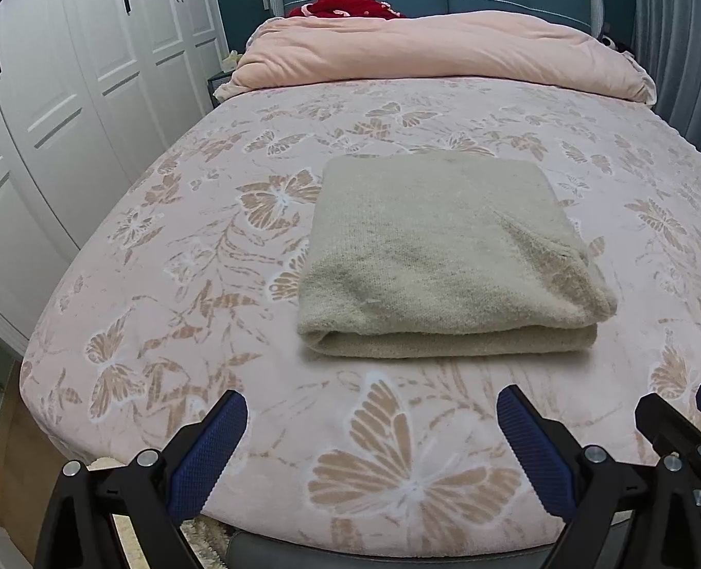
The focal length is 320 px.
Work out how far the spot at <201, 134> is from the camera's viewpoint. Use mm. Use a full sentence.
In camera coordinates, the spot at <201, 134> has a depth of 665 mm.
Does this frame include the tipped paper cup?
no
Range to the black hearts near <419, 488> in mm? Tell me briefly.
No black hearts in view, so I can't say.
What depth does the camera see the rolled pink duvet near <448, 51> at in mm? Use a full sentence.
The rolled pink duvet near <448, 51> lies at roughly 757 mm from the camera.
Locate a beige knit sweater and estimate the distance from the camera (mm).
<442, 257>, 229 mm
From this vantage point, how far off is the spot at <252, 463> in mm? Use a full sentence.
The spot at <252, 463> lies at roughly 202 mm from the camera.
